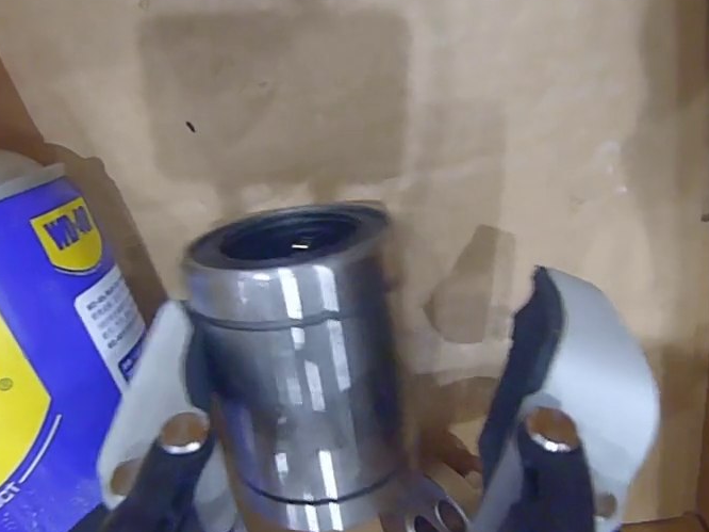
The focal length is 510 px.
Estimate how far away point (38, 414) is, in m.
0.11
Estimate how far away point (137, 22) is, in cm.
12.2
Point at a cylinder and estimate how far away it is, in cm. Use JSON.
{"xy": [290, 295], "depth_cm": 9.7}
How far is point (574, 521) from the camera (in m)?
0.07
